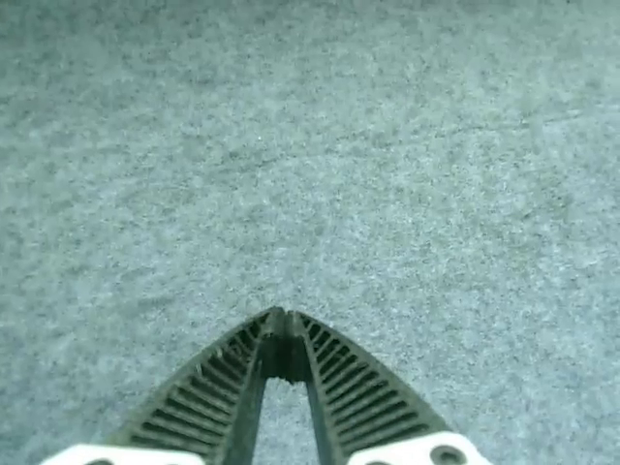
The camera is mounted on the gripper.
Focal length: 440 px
Pixel x=38, y=103 is at a depth of 22.1 centimeters.
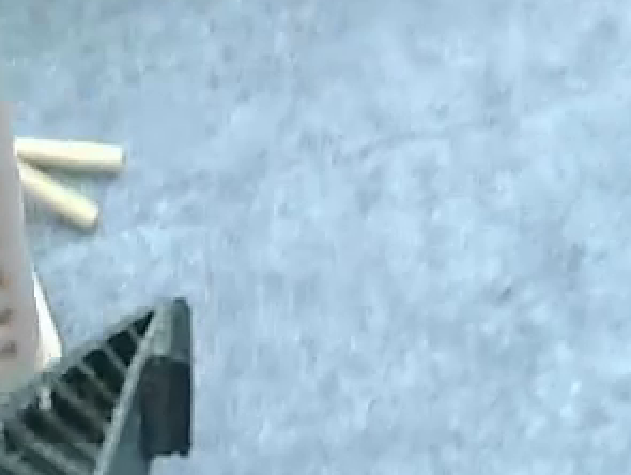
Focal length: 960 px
Pixel x=589, y=426 is at a depth of 25.5 centimeters.
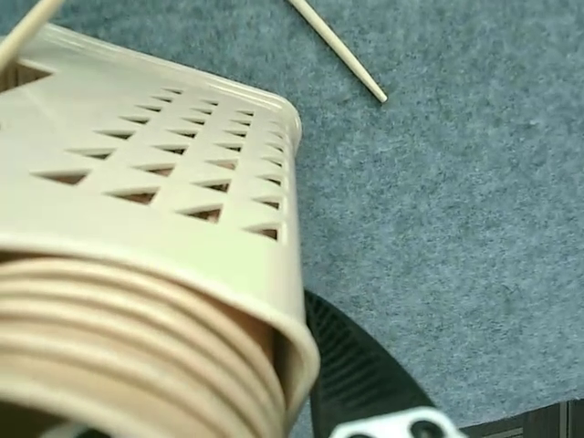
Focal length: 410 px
Pixel x=516, y=239 is at a depth of 25.7 centimeters.
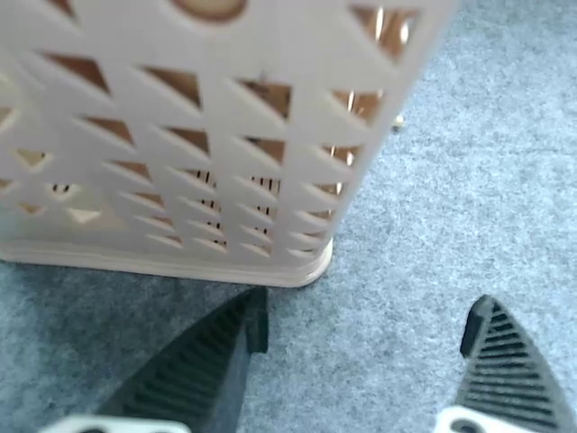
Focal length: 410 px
Pixel x=369, y=249 is at a depth of 18.5 centimeters.
